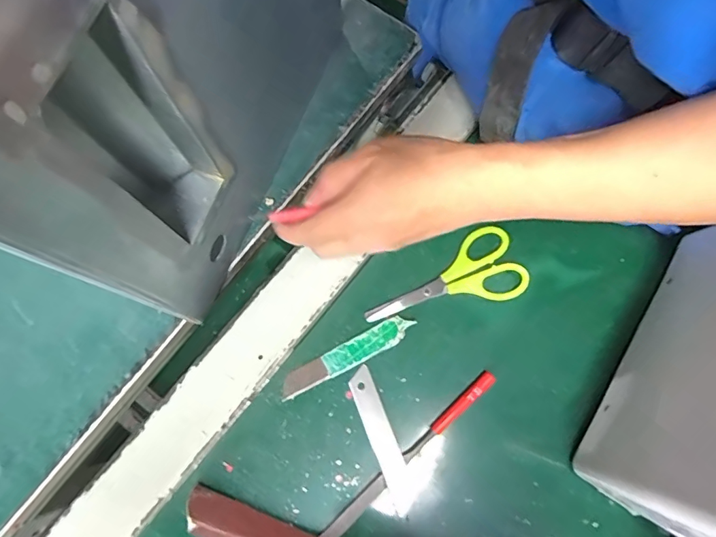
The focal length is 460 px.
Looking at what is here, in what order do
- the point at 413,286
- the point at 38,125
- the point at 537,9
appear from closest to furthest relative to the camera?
the point at 38,125, the point at 537,9, the point at 413,286

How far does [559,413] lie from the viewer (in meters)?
0.347

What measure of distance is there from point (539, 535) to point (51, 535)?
0.343 meters

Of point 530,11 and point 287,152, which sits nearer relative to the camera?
point 530,11

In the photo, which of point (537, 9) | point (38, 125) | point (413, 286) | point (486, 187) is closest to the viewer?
point (38, 125)

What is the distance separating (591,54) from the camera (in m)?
0.273

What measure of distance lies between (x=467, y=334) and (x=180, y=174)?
0.789 feet

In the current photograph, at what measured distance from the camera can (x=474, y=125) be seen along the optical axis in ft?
1.302

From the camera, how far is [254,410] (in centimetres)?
34.9

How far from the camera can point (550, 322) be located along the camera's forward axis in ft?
1.180

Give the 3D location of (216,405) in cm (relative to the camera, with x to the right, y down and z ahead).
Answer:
(-10.5, 10.1, 34.2)

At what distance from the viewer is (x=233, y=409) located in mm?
342

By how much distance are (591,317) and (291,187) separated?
10.62 inches

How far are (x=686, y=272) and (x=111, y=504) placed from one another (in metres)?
0.451

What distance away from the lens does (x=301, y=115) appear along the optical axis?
41.3 centimetres

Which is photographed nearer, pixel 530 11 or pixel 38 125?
pixel 38 125

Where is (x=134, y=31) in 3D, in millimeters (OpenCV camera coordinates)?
(-90, -96, 185)

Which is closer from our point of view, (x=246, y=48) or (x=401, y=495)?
(x=246, y=48)

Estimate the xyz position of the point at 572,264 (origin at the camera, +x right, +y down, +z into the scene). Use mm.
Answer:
(173, -4, 371)

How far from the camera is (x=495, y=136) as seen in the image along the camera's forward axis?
1.167 ft

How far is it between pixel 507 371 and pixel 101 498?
0.308 meters

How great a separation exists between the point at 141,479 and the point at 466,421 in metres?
0.240

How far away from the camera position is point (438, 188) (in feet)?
0.763
